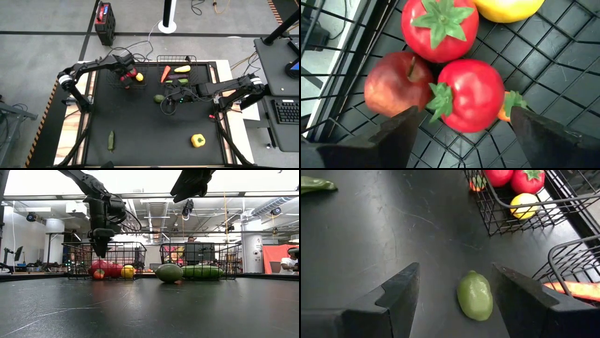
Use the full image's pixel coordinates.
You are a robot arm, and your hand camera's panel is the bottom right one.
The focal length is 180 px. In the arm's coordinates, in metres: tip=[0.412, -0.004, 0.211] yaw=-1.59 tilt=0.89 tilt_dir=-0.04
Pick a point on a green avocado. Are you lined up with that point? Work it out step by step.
Green avocado: at (475, 295)
Going straight down, the gripper lands at: (445, 318)
Offset right in the image ~ 0.042 m
Offset up in the image ~ 0.028 m
Image right, in the arm's axes = (cos(yaw), sin(yaw)) = (cos(-1.59), sin(-1.59)) = (-0.019, -1.000)
Image up, in the arm's axes = (-sin(yaw), cos(yaw)) = (1.000, -0.019)
Move = offset right * image right + offset up * image up = 0.042 * (-0.019, -1.000) + 0.028 * (1.000, -0.019) = (0.027, -0.043) m
New position = tip + move = (0.412, -0.004) + (0.027, -0.043) = (0.439, -0.047) m
Length of the move = sqrt(0.027**2 + (-0.043)**2) = 0.051 m
Lined up (within 0.02 m)? 0.051 >= 0.02, so no
